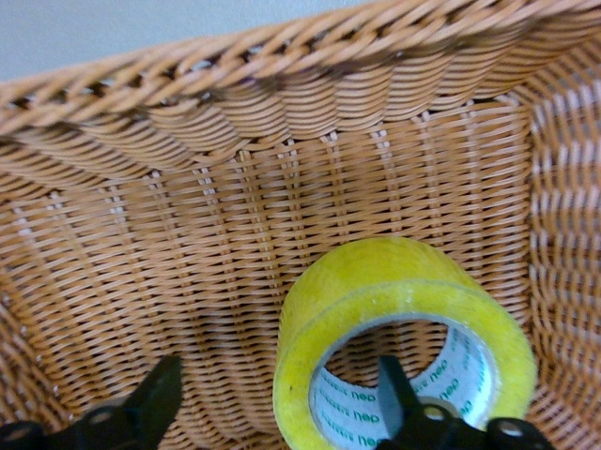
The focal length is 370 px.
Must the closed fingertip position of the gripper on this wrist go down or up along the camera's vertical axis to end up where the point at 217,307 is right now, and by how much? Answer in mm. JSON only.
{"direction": "up", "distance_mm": 19}

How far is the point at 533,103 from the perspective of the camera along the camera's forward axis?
0.168 m

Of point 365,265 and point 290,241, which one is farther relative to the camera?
point 290,241

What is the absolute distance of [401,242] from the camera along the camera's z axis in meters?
0.178

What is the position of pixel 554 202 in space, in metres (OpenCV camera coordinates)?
(0.122, -0.013, 0.176)

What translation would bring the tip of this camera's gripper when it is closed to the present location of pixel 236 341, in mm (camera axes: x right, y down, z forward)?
(-27, 1, 39)

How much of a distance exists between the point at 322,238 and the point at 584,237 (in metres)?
0.123

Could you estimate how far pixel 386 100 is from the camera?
5.93 inches

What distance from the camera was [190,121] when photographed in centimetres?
13.2

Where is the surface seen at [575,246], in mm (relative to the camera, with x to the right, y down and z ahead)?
(131, 8, 173)

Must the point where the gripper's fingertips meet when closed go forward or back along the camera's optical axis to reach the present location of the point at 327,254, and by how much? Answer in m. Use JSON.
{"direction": "forward", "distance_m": 0.022}

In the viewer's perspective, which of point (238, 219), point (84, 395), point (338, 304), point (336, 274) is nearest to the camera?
point (338, 304)

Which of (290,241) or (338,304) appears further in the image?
(290,241)

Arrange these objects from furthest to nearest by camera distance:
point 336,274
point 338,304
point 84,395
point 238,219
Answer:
1. point 84,395
2. point 238,219
3. point 336,274
4. point 338,304

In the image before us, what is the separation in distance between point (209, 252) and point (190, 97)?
8.8 cm

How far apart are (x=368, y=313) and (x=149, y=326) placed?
124 millimetres

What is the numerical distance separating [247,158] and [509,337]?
136mm

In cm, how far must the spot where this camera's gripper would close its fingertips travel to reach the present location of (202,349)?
6.2

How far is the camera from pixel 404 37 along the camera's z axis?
11.0 centimetres

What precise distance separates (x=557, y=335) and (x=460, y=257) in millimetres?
70

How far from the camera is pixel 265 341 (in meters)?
0.204

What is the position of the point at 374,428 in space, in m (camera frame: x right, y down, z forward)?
(0.037, 0.105, 0.189)

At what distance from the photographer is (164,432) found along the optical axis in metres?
0.127

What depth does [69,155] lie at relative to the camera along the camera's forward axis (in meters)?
0.139

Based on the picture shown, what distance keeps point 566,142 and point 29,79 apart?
0.682ft

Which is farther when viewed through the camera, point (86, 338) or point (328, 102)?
point (86, 338)

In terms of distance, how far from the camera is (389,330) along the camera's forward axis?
0.675 ft
